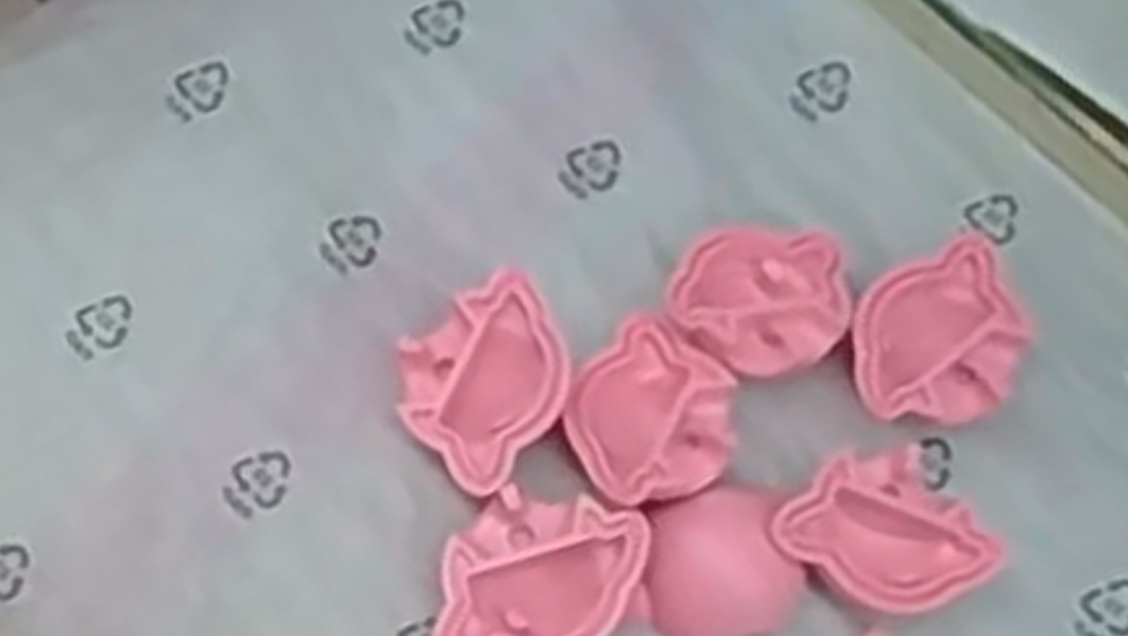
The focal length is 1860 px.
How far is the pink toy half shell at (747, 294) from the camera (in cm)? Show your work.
Edges: (666, 302), (852, 302)
True size ~ 3.2 cm
Size in the image = 852 - 666 = 186 px
Distance from the camera = focal length * true size / size in the image = 1860 * 3.2 / 186 = 32.0 cm
